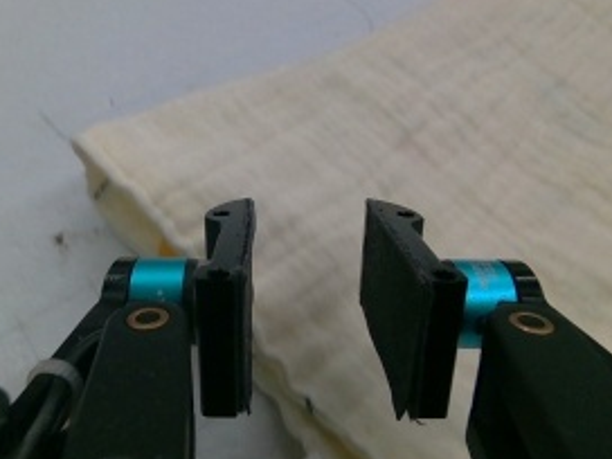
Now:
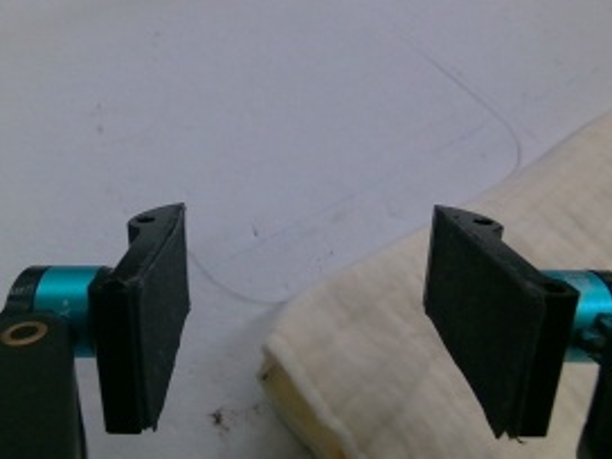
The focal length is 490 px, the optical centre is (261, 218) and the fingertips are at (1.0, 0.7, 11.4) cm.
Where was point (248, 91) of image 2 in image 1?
out of view
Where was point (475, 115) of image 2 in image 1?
[335, 6]
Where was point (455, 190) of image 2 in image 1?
[304, 59]
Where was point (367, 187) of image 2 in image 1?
[221, 64]
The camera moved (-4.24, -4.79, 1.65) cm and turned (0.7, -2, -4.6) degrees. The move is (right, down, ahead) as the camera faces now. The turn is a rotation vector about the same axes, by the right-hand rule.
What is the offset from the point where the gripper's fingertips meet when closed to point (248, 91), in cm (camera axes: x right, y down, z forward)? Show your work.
Match in image 1: out of view, so can't triangulate
Depth ≈ 20.2 cm
Right of the camera = (x - centre x) * depth / focal length = (248 - 261) * 20.2 / 490 = -0.5 cm
Down from the camera = (y - centre y) * depth / focal length = (91 - 218) * 20.2 / 490 = -5.2 cm
Offset = (right, down, depth) - fingertips = (-0.5, -5.2, 20.2) - (1.0, 0.7, 11.4) = (-1.5, -5.9, 8.8) cm
If I closed now, would that point be between the fingertips? no
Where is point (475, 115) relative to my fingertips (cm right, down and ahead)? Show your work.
Match in image 1: (335, 6)
Lens distortion: small
With the camera's turn undone = (335, 6) rotated by (-0.7, 2, 4.6) degrees = (369, 19)
Disparity in x = 369 - 475 = -106 px
Pixels from centre = 369 - 261 = 108 px
Depth = (focal length * move right - pixels from centre * move ahead) / disparity = (490 * (-4.24) - 108 * 1.65) / (-106) = (-2077.6 - 178.2) / (-106) = -2255.8 / (-106) = 21.3 cm
Right of the camera = (x - centre x) * depth / focal length = (475 - 261) * 21.3 / 490 = 9.3 cm
Down from the camera = (y - centre y) * depth / focal length = (115 - 218) * 21.3 / 490 = -4.5 cm
Offset = (right, down, depth) - fingertips = (9.3, -4.5, 21.3) - (1.0, 0.7, 11.4) = (8.3, -5.2, 9.9) cm
If I closed now, would that point be between the fingertips? no
